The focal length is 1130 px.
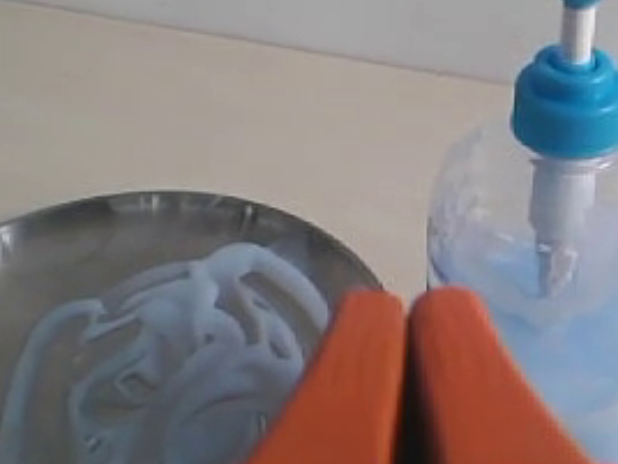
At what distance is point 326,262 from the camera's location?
581 mm

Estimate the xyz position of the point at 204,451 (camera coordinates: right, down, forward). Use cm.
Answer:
(-4.4, 9.1, 50.8)

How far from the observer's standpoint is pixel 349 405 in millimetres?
95

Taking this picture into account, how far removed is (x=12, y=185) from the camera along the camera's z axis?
663 millimetres

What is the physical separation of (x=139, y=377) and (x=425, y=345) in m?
0.450

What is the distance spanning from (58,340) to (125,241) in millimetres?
69

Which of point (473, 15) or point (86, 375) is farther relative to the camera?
point (473, 15)

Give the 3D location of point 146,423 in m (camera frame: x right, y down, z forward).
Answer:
(-0.070, 0.082, 0.522)

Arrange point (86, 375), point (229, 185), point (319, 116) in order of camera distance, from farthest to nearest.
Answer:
point (319, 116) → point (229, 185) → point (86, 375)

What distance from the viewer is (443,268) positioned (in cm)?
36.6

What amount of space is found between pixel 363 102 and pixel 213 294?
0.627 ft

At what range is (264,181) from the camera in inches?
25.87

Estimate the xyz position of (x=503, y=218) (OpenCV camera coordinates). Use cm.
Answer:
(6.0, -0.4, 35.1)

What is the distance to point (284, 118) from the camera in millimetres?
705

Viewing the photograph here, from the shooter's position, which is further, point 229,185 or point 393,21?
point 393,21

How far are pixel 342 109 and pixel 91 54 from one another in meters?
0.184

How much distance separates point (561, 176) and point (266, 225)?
0.285m

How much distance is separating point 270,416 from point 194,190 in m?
0.174

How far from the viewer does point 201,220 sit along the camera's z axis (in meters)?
0.615

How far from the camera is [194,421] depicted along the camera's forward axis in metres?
0.521

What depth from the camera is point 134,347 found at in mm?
558

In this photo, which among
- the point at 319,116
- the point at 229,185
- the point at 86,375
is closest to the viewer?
the point at 86,375
